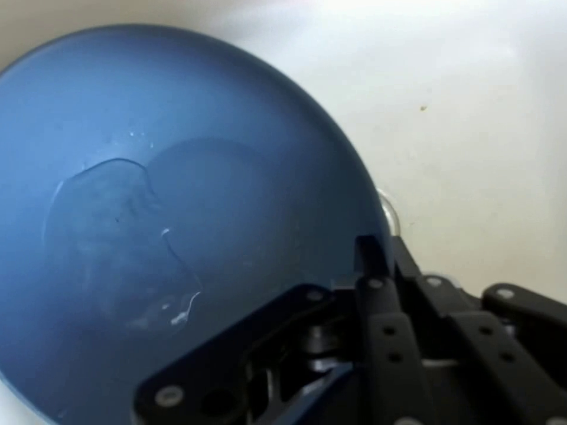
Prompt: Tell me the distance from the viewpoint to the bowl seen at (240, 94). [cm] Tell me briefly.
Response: Roughly 17.3 cm from the viewpoint.

